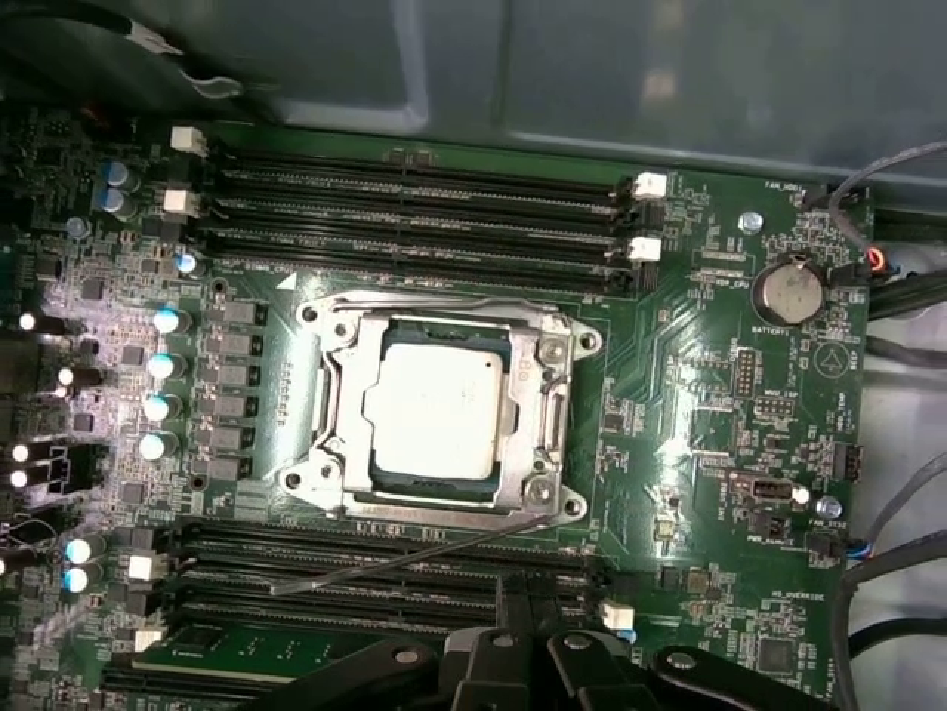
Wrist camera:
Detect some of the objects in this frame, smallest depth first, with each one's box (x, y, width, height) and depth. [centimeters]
1. black cable: [830, 530, 117, 181], 15.7 cm
2. black cable: [827, 141, 120, 111], 18.7 cm
3. green motherboard: [0, 107, 867, 603], 19.6 cm
4. black cable: [848, 618, 99, 41], 20.3 cm
5. black cable: [870, 270, 77, 29], 21.0 cm
6. black cable: [869, 284, 78, 36], 21.0 cm
7. black cable: [864, 452, 83, 95], 21.2 cm
8. black cable: [866, 336, 81, 33], 21.3 cm

